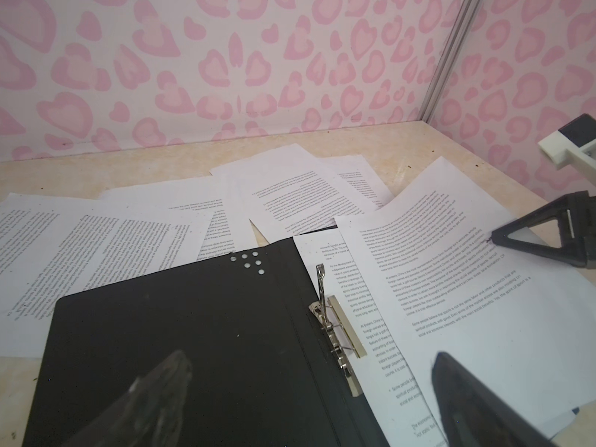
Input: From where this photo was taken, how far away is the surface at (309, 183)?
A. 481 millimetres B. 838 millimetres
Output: A
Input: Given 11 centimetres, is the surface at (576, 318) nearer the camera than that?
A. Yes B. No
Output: B
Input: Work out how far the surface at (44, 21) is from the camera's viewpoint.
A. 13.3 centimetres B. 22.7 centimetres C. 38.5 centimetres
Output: C
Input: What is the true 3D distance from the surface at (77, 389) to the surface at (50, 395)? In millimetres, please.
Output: 19 millimetres
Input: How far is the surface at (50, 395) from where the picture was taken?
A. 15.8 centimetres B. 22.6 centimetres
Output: B
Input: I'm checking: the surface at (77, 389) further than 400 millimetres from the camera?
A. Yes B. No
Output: B
